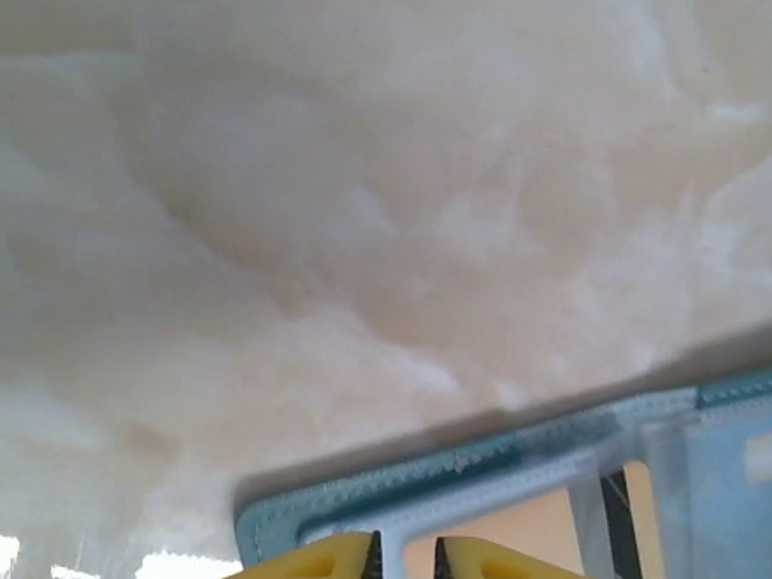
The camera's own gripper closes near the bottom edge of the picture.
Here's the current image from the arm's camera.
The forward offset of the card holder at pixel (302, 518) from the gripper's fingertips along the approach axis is 3 cm.
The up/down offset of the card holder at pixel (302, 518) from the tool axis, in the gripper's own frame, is 2 cm down.
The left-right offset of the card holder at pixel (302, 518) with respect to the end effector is 2 cm left.
